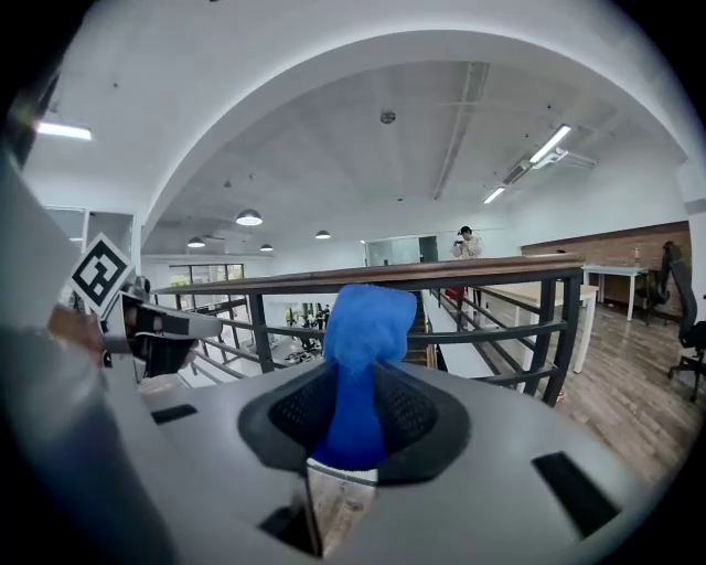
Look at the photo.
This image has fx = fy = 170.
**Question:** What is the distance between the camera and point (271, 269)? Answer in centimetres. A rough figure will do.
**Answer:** Approximately 862 centimetres.

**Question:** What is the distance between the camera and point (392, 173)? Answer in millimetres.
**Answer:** Approximately 4265 millimetres.

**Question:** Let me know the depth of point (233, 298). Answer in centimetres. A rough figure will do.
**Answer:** Approximately 677 centimetres.

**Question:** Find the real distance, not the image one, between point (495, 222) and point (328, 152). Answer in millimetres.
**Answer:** Approximately 6243 millimetres.

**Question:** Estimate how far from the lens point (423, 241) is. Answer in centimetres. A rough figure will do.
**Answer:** Approximately 777 centimetres.

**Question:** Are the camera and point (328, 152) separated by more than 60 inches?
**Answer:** Yes.

